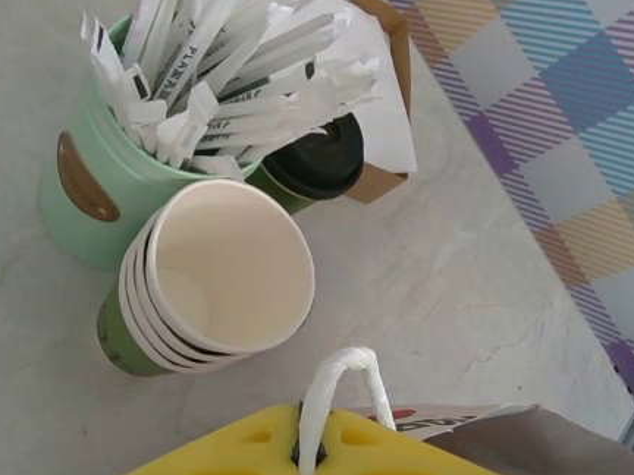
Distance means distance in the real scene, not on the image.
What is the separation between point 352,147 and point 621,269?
486mm

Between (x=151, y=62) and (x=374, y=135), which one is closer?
(x=151, y=62)

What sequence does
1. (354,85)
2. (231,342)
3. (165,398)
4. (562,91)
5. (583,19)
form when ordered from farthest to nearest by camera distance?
(562,91), (583,19), (165,398), (231,342), (354,85)

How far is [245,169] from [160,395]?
0.184 meters

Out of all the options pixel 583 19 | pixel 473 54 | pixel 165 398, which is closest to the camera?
pixel 165 398

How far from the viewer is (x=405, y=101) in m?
0.568

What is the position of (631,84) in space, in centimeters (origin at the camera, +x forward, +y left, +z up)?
(63.6, -34.8, 17.0)

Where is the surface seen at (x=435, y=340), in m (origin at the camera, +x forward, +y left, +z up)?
(0.551, -0.112, -0.098)

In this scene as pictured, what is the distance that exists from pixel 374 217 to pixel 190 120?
0.357 m

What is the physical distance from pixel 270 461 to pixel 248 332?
25.2 cm

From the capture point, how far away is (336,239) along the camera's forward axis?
52.8 cm

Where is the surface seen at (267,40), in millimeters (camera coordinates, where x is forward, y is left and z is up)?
(284, 25, 99)

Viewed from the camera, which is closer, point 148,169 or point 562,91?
point 148,169

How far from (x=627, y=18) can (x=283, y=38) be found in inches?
19.42

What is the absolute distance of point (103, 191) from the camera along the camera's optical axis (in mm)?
314

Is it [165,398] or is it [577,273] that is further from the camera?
[577,273]

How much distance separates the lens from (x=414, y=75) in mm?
686

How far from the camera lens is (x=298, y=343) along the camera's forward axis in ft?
1.535

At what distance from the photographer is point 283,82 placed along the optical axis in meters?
0.276

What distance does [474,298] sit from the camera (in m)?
0.603

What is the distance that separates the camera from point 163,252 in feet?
1.131

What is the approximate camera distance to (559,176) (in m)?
0.731

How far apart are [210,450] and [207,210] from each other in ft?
0.787
